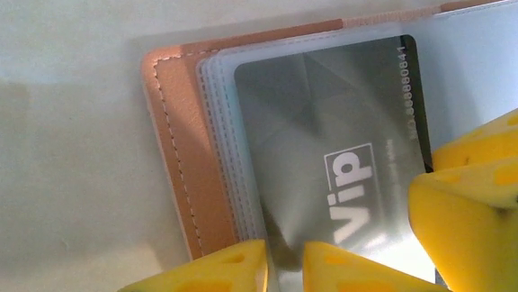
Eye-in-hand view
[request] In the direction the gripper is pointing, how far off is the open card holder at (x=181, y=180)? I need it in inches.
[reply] 0.2in forward.
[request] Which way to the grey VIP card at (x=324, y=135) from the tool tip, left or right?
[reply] Right, judging by the image.
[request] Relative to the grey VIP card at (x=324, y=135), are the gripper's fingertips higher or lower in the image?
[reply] The gripper's fingertips are lower in the image.
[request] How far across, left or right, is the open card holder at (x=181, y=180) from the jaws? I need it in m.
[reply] Approximately 0.027m left.
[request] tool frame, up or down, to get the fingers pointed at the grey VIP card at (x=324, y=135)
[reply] The gripper should go up.
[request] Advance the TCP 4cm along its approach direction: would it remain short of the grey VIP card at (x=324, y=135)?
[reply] No.
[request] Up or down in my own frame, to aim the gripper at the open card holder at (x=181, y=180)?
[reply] You'd move up.
